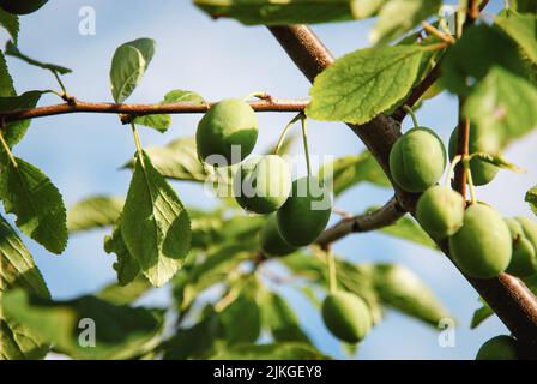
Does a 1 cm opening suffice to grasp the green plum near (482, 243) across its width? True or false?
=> false
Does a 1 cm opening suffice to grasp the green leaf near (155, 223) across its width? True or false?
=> false
